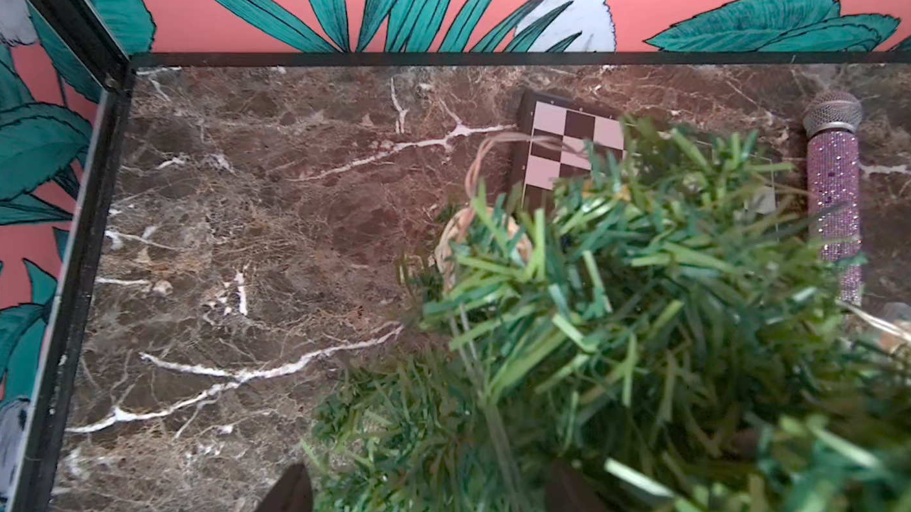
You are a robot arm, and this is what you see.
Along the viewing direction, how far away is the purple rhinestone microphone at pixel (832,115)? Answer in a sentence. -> The purple rhinestone microphone at pixel (832,115) has a depth from the camera of 0.475 metres.
